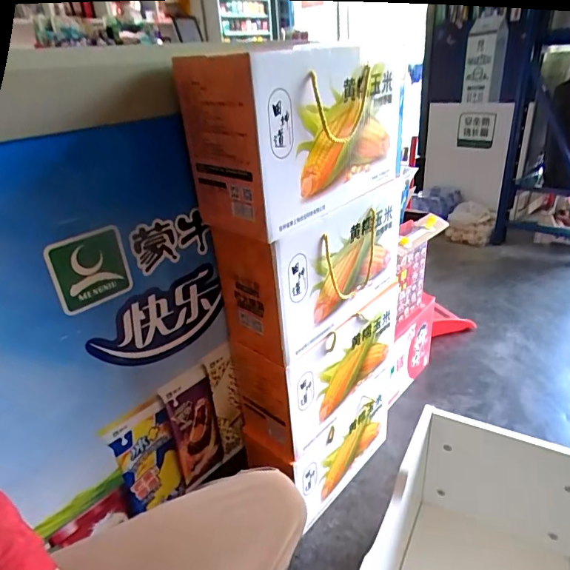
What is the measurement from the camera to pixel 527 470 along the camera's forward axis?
72.9 centimetres

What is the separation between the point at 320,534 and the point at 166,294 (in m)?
0.598

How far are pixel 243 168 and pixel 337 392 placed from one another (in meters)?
0.471

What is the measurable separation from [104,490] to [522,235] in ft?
5.850

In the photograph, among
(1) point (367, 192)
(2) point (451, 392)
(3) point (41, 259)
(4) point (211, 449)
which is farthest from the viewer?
(2) point (451, 392)

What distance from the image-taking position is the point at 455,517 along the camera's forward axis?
0.848 metres

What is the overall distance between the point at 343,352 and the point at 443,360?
0.646m

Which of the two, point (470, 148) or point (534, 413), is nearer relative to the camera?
point (534, 413)

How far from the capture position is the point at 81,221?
52.2 cm

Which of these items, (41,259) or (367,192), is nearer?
(41,259)

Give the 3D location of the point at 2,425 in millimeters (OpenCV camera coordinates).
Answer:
(-339, 168, 515)

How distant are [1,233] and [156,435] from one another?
0.396 metres

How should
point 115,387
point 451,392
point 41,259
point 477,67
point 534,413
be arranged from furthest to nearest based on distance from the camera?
point 477,67, point 451,392, point 534,413, point 115,387, point 41,259

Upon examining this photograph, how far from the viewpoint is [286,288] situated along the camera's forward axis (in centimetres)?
61.7

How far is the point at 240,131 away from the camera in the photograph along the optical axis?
1.649 ft

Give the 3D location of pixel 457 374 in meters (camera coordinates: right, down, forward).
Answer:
(0.499, 0.258, 1.239)

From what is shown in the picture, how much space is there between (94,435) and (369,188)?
559 mm

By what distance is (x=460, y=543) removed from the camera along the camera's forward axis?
0.834 metres

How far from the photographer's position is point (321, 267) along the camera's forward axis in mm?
661

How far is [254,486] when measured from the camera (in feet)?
1.633

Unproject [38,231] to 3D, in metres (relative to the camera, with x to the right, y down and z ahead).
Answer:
(-0.283, -0.062, 0.492)

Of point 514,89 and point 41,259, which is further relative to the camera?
point 514,89

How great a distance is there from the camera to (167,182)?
0.591 metres
